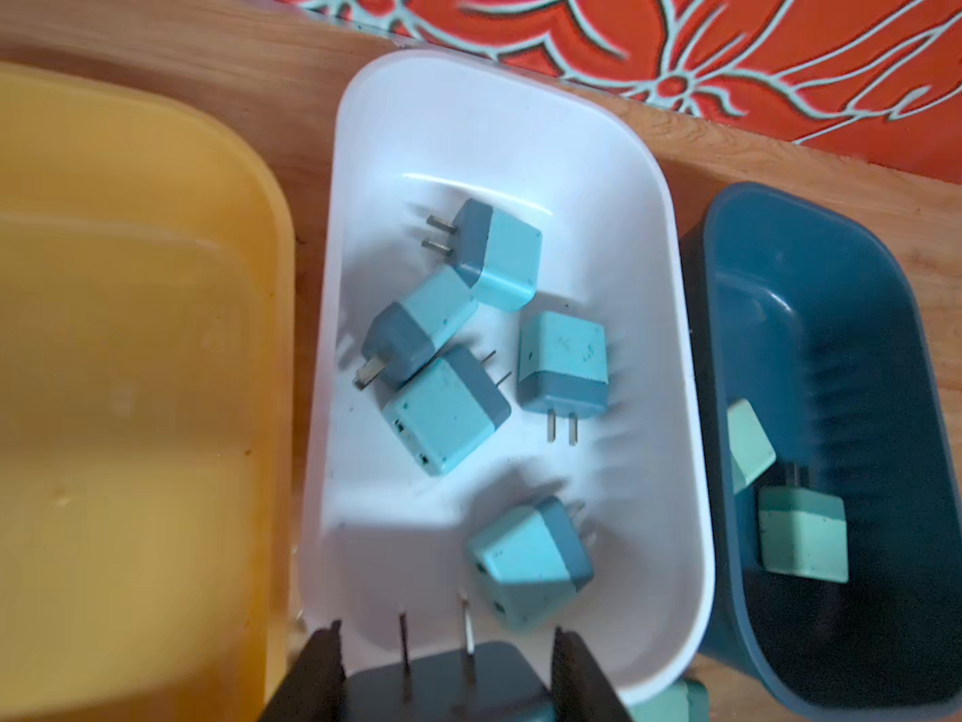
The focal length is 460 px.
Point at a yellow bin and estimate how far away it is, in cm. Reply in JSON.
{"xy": [38, 236], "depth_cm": 18.8}
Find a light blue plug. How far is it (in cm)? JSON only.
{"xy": [527, 553], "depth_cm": 20.1}
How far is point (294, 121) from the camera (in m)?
0.244
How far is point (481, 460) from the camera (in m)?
0.232
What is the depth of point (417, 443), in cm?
20.1
